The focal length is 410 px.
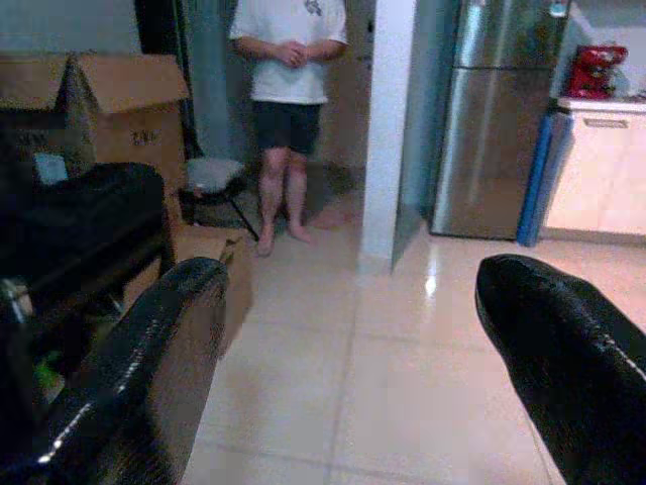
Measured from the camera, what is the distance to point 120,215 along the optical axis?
96.2 centimetres

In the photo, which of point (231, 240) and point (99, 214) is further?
point (231, 240)

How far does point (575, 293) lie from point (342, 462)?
1047 millimetres

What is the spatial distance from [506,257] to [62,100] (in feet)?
4.18

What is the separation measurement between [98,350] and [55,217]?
0.95 metres

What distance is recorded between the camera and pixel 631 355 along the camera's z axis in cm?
6.3

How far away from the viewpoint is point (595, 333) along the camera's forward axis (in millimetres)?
67

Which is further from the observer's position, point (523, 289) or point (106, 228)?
point (106, 228)

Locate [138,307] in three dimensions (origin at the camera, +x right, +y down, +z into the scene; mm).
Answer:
(-33, 12, 73)

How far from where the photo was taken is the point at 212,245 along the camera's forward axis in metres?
1.28

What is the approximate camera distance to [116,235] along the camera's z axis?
0.96m

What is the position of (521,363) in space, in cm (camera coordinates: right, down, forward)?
(4.1, 2.6, 8.4)

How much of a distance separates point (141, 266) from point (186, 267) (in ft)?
3.55

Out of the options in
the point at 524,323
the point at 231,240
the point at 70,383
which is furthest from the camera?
the point at 231,240

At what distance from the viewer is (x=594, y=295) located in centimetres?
7.5

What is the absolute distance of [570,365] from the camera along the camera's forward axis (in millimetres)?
69

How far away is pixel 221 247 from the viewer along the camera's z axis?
128.3cm

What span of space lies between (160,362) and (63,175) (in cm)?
132.4

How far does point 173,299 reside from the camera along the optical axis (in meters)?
0.07

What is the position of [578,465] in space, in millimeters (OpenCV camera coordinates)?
(43, 39, 69)

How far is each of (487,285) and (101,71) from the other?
1.24 m

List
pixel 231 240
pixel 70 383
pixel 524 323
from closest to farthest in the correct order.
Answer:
pixel 70 383 < pixel 524 323 < pixel 231 240

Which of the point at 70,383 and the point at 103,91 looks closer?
the point at 70,383
